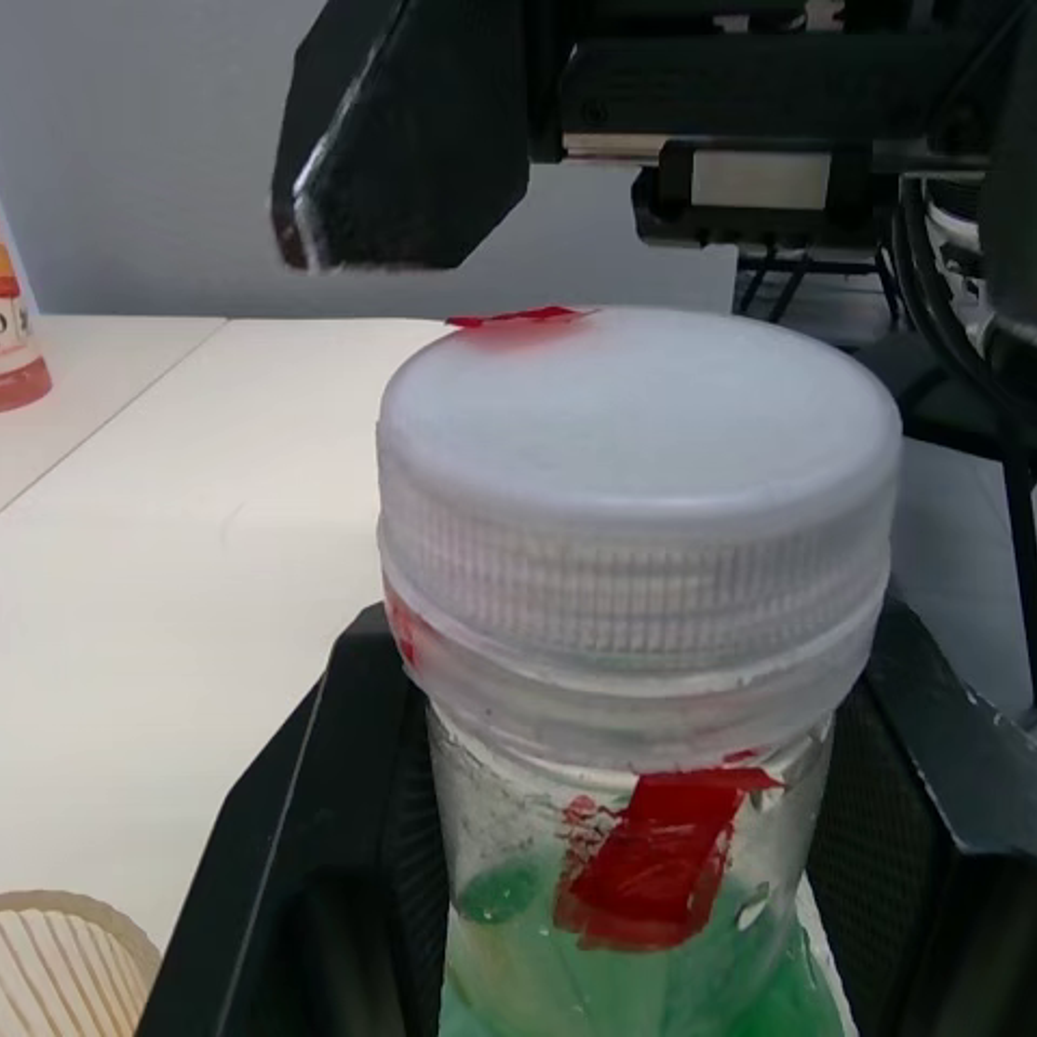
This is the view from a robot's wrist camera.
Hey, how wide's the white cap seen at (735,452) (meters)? Probably around 0.035 m.
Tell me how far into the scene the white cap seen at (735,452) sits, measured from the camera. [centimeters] Depth: 5.5 cm.
